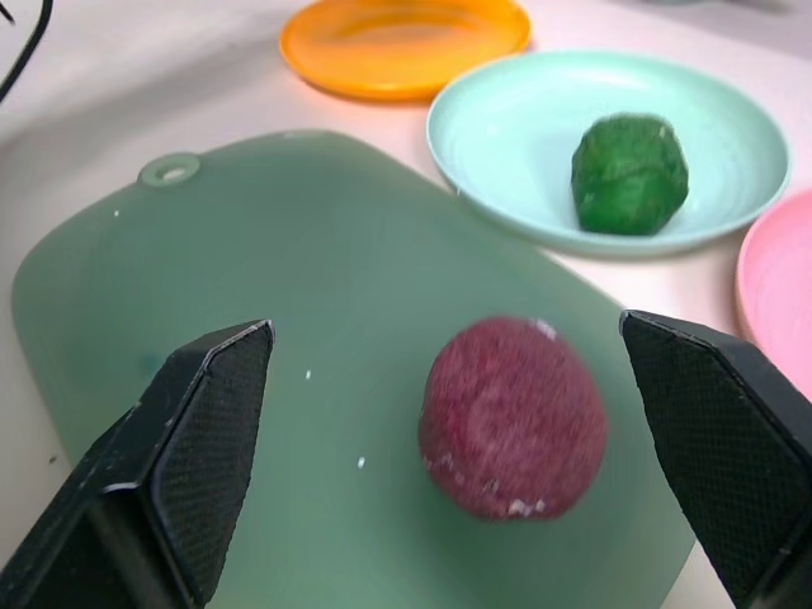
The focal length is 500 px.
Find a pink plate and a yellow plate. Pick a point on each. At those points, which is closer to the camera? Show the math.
Pink plate: pixel (774, 273), depth ≈ 21.5 cm
Yellow plate: pixel (371, 50), depth ≈ 40.1 cm
Comparison: 21.5 < 40.1
Closer: pink plate
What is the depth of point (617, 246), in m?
0.231
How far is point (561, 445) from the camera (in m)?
0.135
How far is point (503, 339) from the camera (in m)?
0.150
